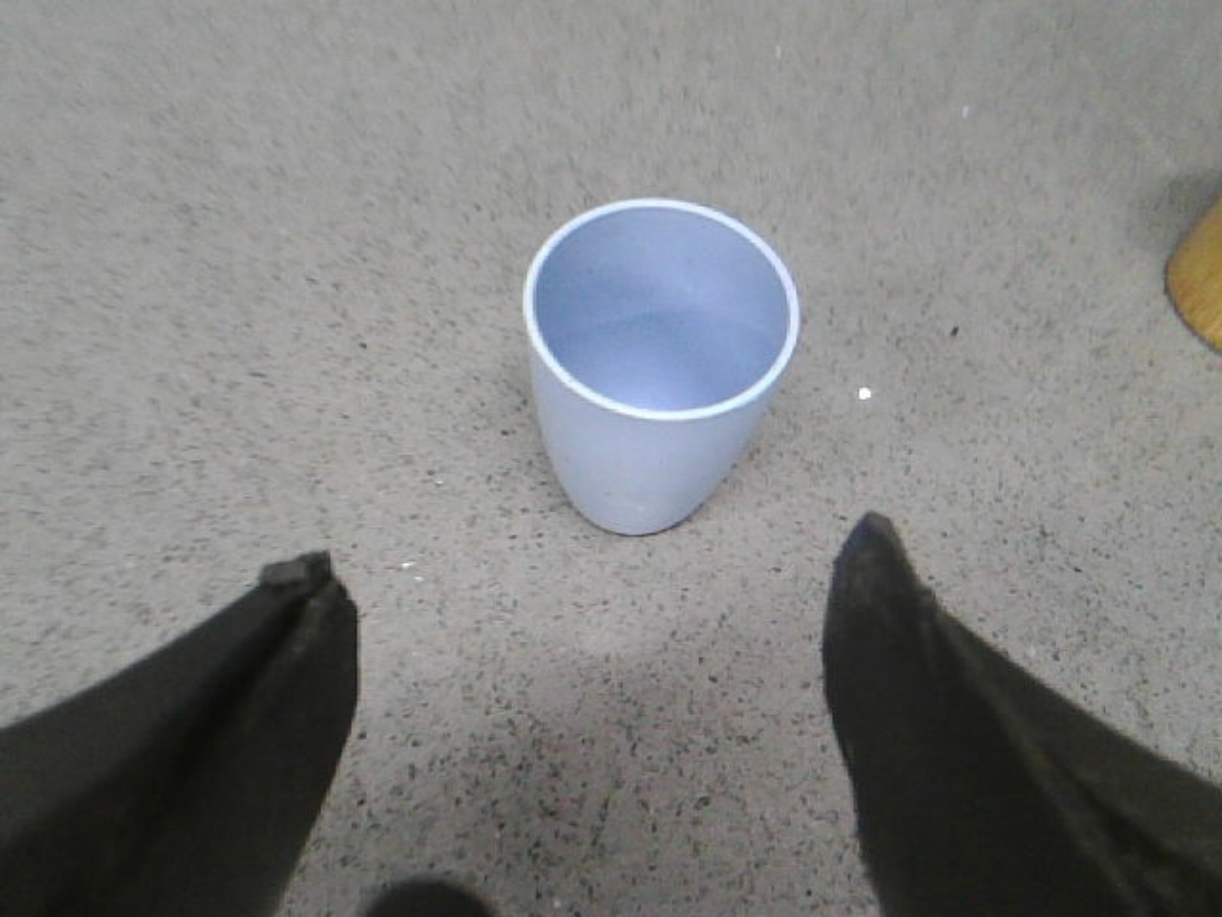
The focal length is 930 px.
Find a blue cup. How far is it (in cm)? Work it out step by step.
Position in the image: (663, 316)
Edges: (649, 200), (685, 519)
Size in the image = sqrt((685 - 649)^2 + (519 - 200)^2) = 321 px
Real size: about 10.9 cm
Distance = focal length * real size / size in the image = 930 * 10.9 / 321 = 31.6 cm
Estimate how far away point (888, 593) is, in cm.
10.2
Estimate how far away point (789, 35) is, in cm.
49.9
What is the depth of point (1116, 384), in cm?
38.7
